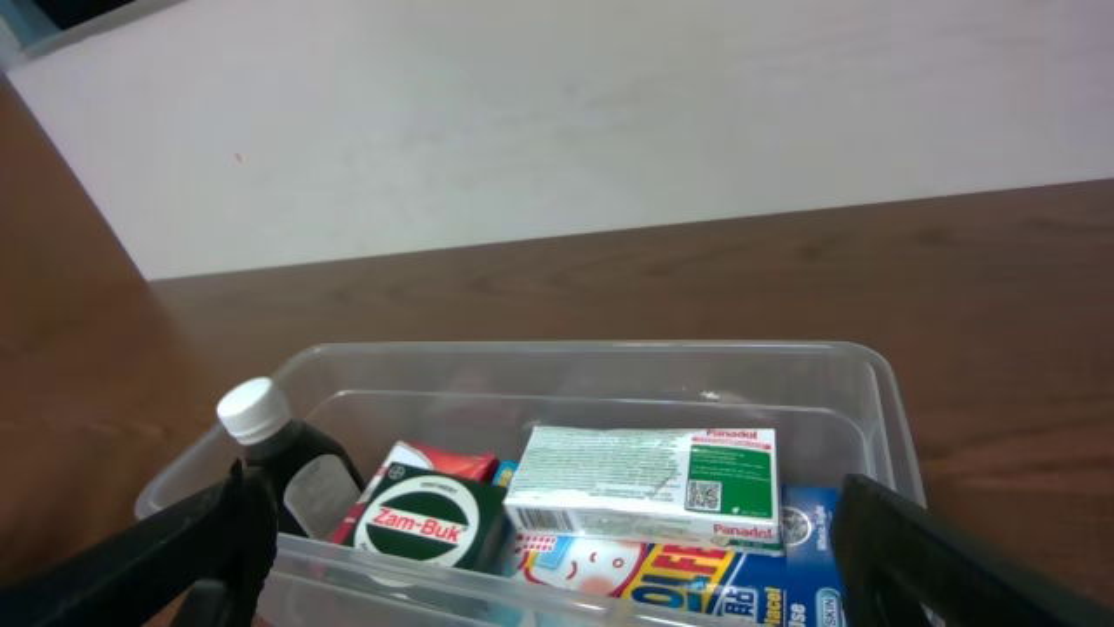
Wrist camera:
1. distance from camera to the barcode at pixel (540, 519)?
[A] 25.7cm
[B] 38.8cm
[A]
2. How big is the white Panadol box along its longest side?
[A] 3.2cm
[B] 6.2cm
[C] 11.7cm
[C]
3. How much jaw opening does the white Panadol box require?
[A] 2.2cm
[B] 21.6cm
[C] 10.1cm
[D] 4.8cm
[D]
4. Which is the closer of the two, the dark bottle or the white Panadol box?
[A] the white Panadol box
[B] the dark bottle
[A]
